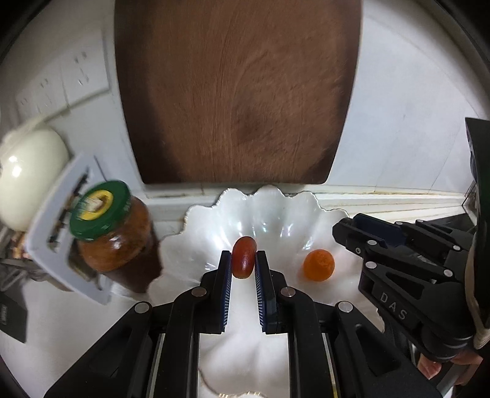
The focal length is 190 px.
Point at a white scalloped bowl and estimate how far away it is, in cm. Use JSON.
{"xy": [240, 359], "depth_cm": 16.3}
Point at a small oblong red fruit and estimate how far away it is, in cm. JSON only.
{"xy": [245, 246], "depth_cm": 12.0}
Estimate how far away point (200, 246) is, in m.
0.25
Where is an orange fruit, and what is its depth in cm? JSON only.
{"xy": [318, 264], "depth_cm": 22.8}
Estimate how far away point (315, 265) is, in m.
0.23
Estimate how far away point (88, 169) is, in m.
0.20
